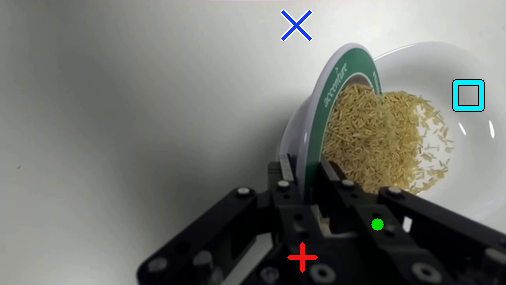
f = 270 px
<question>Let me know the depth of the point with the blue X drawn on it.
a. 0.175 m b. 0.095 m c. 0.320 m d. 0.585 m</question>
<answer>c</answer>
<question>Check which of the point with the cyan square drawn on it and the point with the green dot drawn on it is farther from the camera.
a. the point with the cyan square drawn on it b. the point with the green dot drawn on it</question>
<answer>a</answer>
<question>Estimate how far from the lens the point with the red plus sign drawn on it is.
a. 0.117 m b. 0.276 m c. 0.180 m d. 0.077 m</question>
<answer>d</answer>
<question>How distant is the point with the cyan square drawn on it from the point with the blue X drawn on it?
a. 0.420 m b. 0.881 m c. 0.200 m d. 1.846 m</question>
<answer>c</answer>
